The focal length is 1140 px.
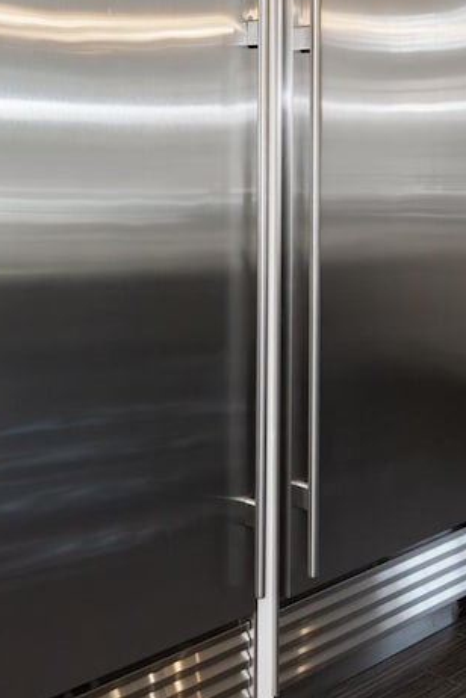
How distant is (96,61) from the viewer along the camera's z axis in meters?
2.01

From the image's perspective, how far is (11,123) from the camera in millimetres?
1902

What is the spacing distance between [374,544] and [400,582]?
0.65 feet

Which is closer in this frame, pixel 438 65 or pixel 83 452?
pixel 83 452

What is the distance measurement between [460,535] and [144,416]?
1245mm

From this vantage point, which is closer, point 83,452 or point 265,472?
point 83,452

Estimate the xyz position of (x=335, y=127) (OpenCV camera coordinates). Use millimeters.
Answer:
(228, -493, 2500)

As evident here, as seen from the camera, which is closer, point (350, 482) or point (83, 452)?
point (83, 452)

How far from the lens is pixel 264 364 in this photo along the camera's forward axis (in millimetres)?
2456

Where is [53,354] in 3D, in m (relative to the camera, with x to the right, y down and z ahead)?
(-0.32, 0.01, 2.04)

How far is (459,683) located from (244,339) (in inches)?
44.0

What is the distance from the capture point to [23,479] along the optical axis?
2030mm

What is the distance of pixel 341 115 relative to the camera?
2509 mm

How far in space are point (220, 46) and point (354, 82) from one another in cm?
42

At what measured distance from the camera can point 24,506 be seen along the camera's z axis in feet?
6.70

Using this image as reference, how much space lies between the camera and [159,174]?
7.08ft

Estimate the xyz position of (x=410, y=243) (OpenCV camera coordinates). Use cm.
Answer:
(43, -25, 274)

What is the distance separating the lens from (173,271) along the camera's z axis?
2.22 m

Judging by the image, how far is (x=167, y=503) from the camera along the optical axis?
7.54ft

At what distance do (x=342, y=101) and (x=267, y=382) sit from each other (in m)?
0.65

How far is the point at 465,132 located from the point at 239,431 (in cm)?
101
